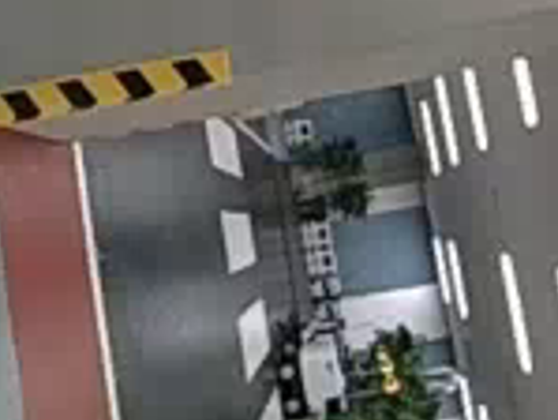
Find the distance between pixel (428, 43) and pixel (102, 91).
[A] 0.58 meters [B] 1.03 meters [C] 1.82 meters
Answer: B
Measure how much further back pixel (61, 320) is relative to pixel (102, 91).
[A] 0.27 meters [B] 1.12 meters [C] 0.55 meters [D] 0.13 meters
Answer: C
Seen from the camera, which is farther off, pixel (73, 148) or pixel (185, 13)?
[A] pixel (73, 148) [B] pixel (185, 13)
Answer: A
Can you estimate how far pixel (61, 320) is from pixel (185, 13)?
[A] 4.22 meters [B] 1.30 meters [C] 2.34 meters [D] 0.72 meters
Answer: B
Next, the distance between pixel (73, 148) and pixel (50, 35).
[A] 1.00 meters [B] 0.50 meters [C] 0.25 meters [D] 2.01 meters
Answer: A
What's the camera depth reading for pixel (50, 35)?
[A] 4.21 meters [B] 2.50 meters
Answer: B
